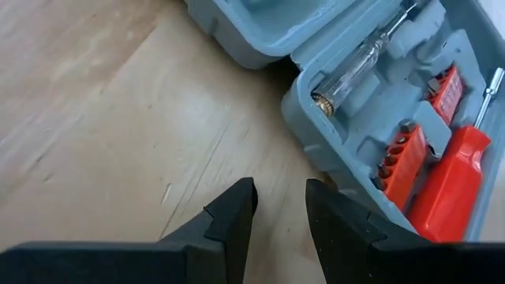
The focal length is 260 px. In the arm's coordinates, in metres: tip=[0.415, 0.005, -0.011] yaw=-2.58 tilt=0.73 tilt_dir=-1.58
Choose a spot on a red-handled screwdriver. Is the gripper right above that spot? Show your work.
Red-handled screwdriver: pixel (453, 189)
Going straight down, the gripper lands at: (278, 189)
Gap right in the picture ≈ 0.084 m
Gap up in the picture ≈ 0.000 m
Picture right, in the arm's axes = (cos(yaw), sin(yaw)) = (cos(-2.58), sin(-2.58)) = (-0.846, -0.533)
Picture up, in the arm's axes = (-sin(yaw), cos(yaw)) = (0.533, -0.846)
Move = gap right × picture right + gap up × picture up = 0.084 × (-0.846, -0.533) + 0.000 × (0.533, -0.846) = (-0.071, -0.045) m
Goal = tip + move = (0.415, 0.005) + (-0.071, -0.045) = (0.344, -0.040) m
Distance to move = √((-0.071)² + (-0.045)²) = 0.084 m
Lined up (within 0.02 m)? 0.084 ≥ 0.02, so no
